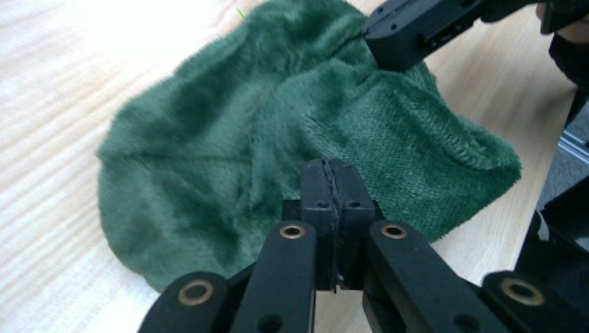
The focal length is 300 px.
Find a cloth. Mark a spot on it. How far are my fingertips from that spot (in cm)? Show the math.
Where the fingertips would meet: pixel (320, 186), depth: about 11.4 cm
Cloth: pixel (281, 99), depth: about 13.5 cm
Forward = object depth - fingertip depth = 13.5 - 11.4 = 2.1 cm
Right of the fingertips: about -1.6 cm
Down from the fingertips: about -3.8 cm
Total distance = sqrt(forward^2 + right^2 + down^2) = sqrt(2.1^2 + (-1.6)^2 + (-3.8)^2) = 4.6 cm
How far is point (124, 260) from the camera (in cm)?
12.7
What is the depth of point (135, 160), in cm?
12.5
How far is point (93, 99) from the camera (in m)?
0.183
